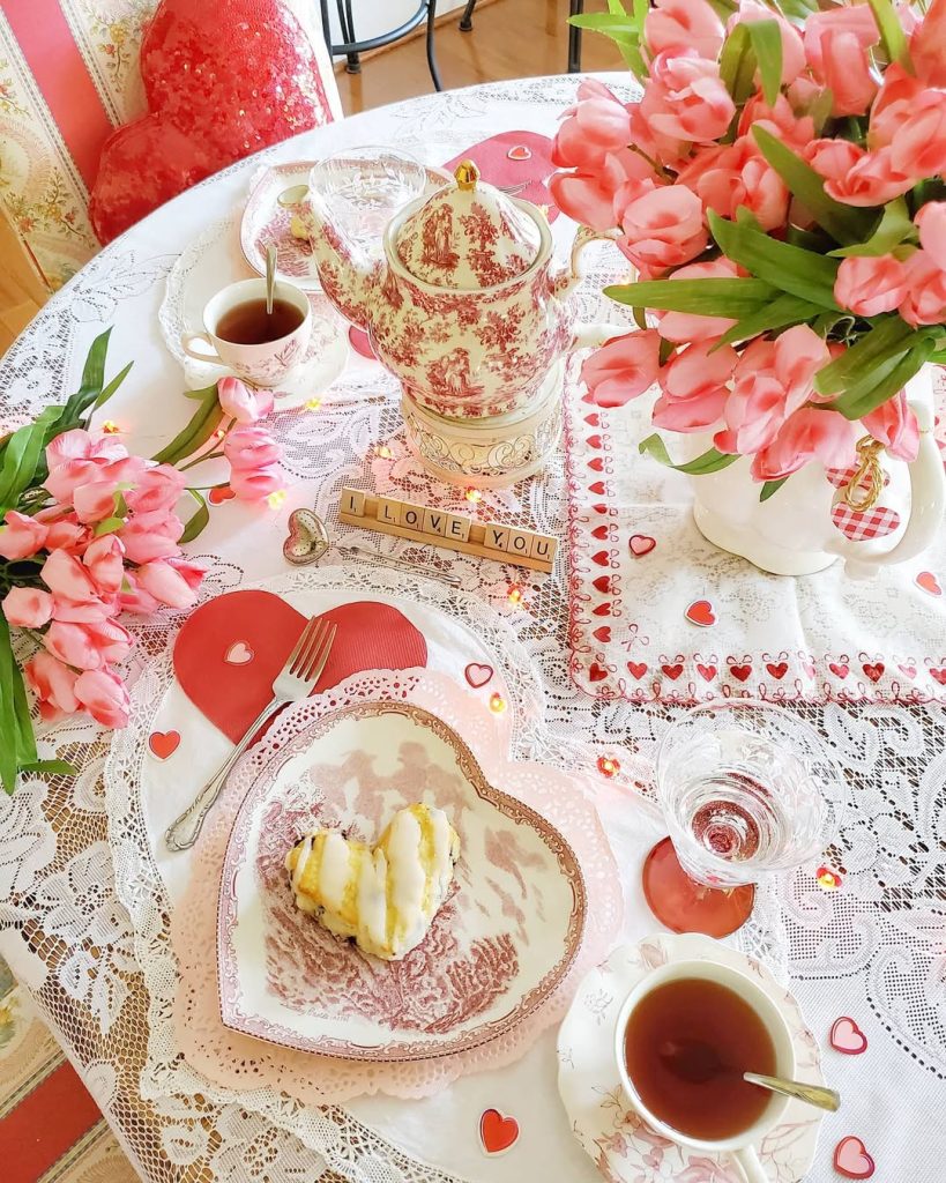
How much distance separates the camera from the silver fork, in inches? 31.8
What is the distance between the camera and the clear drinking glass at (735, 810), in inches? 30.3
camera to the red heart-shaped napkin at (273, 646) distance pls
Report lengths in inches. 32.9
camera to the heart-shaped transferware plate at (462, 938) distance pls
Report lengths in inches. 28.3
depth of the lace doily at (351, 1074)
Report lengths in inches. 26.7
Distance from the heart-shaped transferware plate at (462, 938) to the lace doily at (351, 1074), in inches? 3.7
